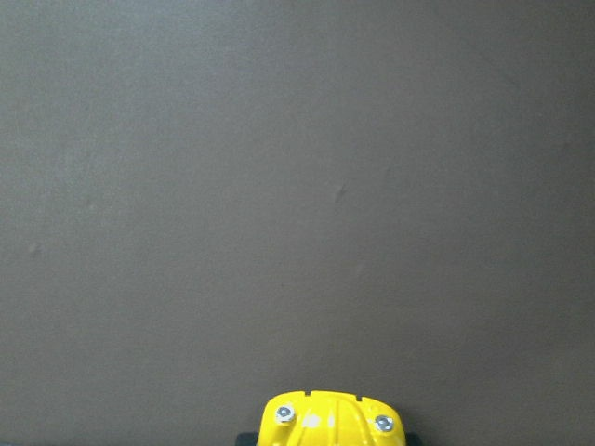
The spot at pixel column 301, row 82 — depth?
approx. 18.2 centimeters
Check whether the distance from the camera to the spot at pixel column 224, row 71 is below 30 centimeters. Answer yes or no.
yes
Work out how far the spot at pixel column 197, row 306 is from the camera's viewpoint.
approx. 16.9 centimeters
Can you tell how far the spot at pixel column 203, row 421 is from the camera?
approx. 16.3 centimeters
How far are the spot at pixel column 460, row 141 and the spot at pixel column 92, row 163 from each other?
approx. 15.2 centimeters
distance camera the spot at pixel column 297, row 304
approx. 16.8 centimeters
